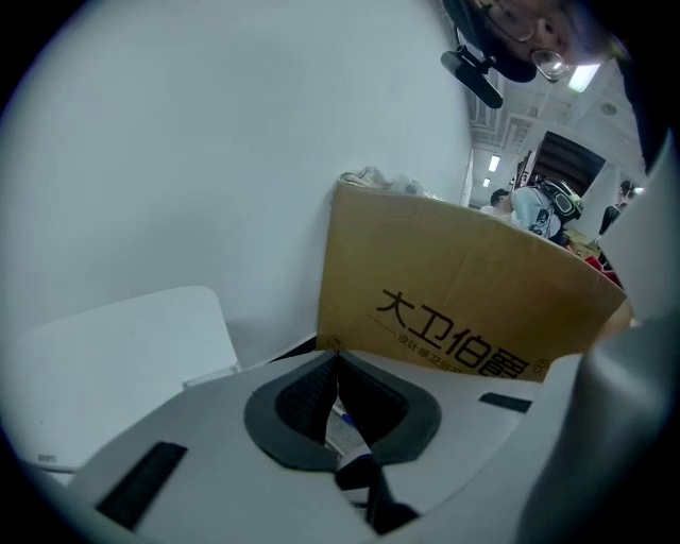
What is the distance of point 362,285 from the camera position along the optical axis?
38.9cm

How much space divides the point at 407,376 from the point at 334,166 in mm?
446

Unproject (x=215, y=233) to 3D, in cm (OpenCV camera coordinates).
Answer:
(-22.7, -7.3, 25.2)

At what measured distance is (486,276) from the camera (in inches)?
7.83

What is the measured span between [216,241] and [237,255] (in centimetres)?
5.3

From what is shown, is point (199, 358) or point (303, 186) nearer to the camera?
point (199, 358)

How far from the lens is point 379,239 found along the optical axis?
329 mm

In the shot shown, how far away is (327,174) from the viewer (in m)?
0.369

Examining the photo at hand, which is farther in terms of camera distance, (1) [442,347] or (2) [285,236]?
(2) [285,236]

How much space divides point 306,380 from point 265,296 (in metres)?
0.359

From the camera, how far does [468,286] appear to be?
0.222m

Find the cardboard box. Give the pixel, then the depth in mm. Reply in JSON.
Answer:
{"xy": [458, 298], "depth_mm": 235}

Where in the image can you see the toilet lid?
(117, 351)

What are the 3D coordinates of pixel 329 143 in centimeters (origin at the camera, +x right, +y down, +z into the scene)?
(-1.9, -31.6, 33.2)

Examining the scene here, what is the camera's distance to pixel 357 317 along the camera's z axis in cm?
42.5

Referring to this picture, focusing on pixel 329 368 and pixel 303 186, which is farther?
pixel 303 186

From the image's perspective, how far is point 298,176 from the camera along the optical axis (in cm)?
32.1

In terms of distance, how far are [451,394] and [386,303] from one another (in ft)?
1.004

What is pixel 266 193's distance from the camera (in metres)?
0.292
